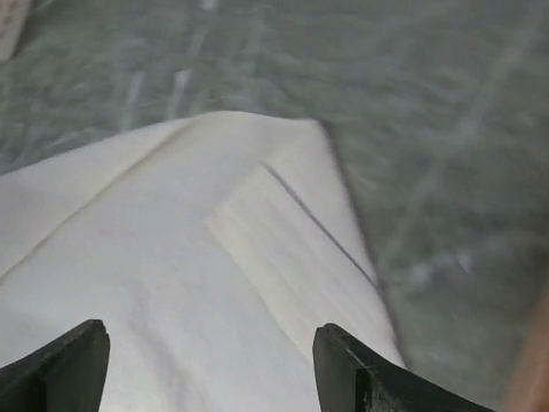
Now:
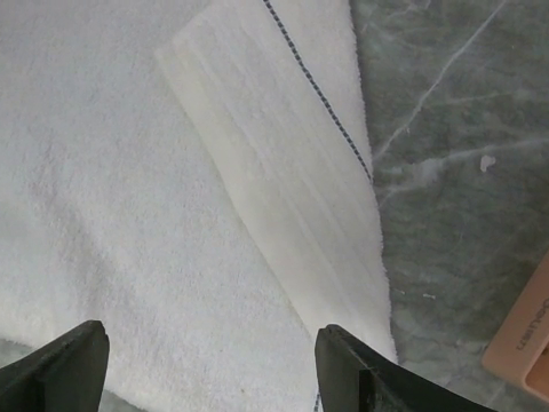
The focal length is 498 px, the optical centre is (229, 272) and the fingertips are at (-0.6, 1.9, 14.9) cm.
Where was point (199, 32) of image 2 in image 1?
[235, 204]
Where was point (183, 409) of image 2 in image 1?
out of view
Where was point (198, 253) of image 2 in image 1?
[253, 358]
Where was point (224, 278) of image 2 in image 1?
[275, 375]
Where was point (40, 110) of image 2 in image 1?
[131, 270]
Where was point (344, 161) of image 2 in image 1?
[352, 276]
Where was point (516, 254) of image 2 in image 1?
[507, 331]
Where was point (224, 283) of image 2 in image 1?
[275, 378]
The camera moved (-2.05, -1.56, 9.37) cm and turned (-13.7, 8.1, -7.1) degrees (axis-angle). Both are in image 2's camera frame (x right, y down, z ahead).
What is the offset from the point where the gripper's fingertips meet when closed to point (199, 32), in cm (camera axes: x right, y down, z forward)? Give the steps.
Match in image 1: (235, 204)
Lens distortion: small
Corrected for the turn = (235, 204) rotated by (13.7, -8.1, 7.1) degrees = (179, 72)
Shift in y = 72 - 32 = 40 px
Pixels from centre = 72 - 272 = -200 px
Depth = (focal length * move down - pixels from centre * move ahead) / shift = (498 * (-1.56) - (-200) * 9.37) / 40 = (-776.88 - (-1874)) / 40 = 1097.12 / 40 = 27.4 cm
Right of the camera = (x - centre x) * depth / focal length = (199 - 229) * 27.4 / 498 = -1.7 cm
Down from the camera = (y - centre y) * depth / focal length = (32 - 272) * 27.4 / 498 = -13.2 cm
Offset = (right, down, depth) - fingertips = (-1.7, -13.2, 27.4) - (-0.6, 1.9, 14.9) = (-1.1, -15.1, 12.5) cm
Between the fingers? no
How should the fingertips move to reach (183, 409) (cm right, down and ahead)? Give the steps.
Match in image 1: out of view, so can't triangulate
Estimated depth ≈ 28.9 cm
Right of the camera = (x - centre x) * depth / focal length = (183 - 229) * 28.9 / 498 = -2.7 cm
Down from the camera = (y - centre y) * depth / focal length = (409 - 272) * 28.9 / 498 = 8.0 cm
Offset = (right, down, depth) - fingertips = (-2.7, 8.0, 28.9) - (-0.6, 1.9, 14.9) = (-2.1, 6.1, 14.0) cm
Between the fingers? no
